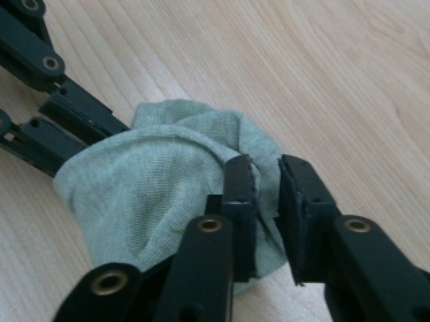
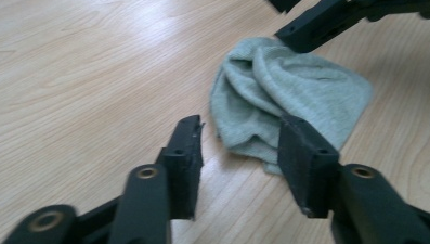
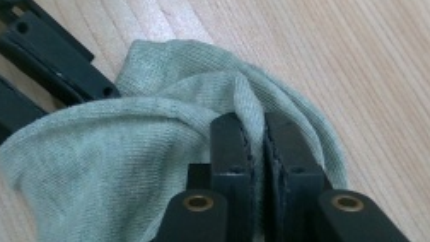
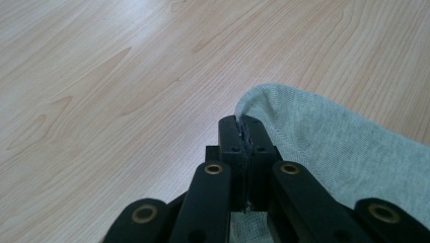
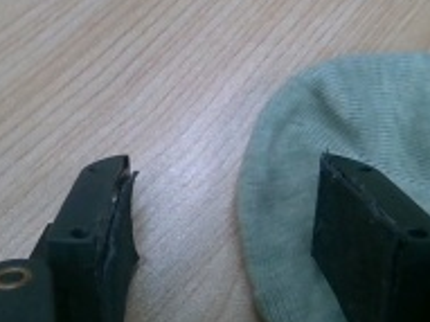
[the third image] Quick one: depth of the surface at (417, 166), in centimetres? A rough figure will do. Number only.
13
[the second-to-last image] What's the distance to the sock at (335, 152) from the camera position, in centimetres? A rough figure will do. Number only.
17
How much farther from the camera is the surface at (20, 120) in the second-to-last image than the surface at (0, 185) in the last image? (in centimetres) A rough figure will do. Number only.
7
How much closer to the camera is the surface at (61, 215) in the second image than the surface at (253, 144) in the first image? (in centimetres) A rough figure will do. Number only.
4
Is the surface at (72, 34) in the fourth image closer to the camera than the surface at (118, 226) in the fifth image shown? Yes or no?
No
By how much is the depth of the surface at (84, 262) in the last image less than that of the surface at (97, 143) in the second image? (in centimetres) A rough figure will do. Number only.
8
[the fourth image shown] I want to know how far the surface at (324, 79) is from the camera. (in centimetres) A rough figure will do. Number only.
21
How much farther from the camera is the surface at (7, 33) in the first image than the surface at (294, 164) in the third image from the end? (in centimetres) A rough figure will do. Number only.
3
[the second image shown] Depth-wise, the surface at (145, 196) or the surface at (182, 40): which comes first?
surface at (145, 196)
